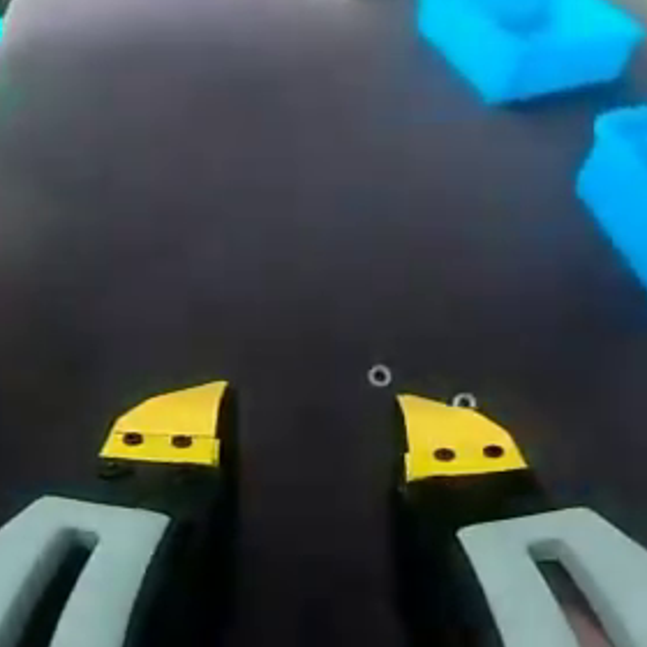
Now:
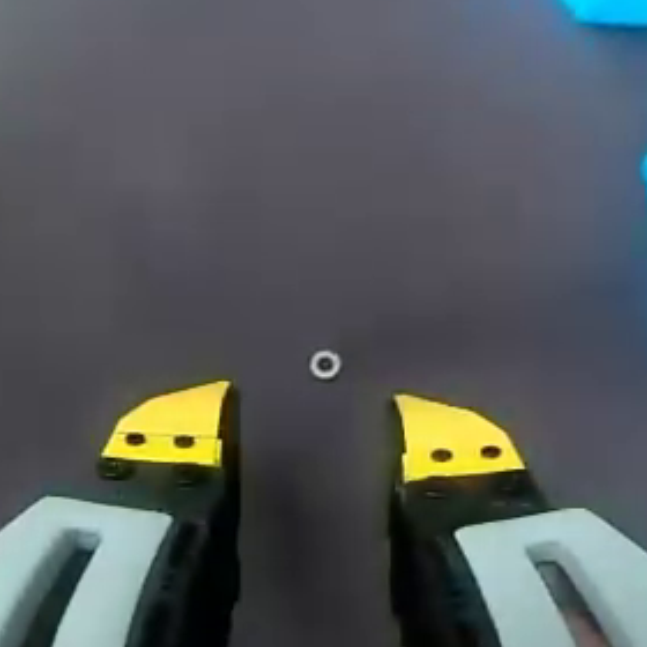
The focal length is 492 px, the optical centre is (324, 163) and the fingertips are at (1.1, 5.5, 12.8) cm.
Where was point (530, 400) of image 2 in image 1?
[516, 384]
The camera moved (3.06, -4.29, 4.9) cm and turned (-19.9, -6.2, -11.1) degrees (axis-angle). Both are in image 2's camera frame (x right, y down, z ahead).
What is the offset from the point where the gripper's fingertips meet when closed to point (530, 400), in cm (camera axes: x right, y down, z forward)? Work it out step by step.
In image 1: (516, 384)
Lens distortion: noticeable, but triangulation still works here
Corrected for the turn = (516, 384) rotated by (19.9, 6.2, 11.1) degrees = (529, 241)
Disparity in y = 241 - 400 = -159 px
Pixels from centre = 241 - 163 = 78 px
Depth = (focal length × move down - pixels from centre × move ahead) / disparity = (492 × (-4.29) - 78 × 4.9) / (-159) = (-2110.68 - 382.2) / (-159) = -2492.88 / (-159) = 15.7 cm
Right of the camera ≈ 7.7 cm
Down from the camera ≈ 8.9 cm
Offset = (right, down, depth) - fingertips = (7.7, 8.9, 15.7) - (1.1, 5.5, 12.8) = (6.6, 3.4, 2.9) cm
Would the fingertips close on that exact spot? no
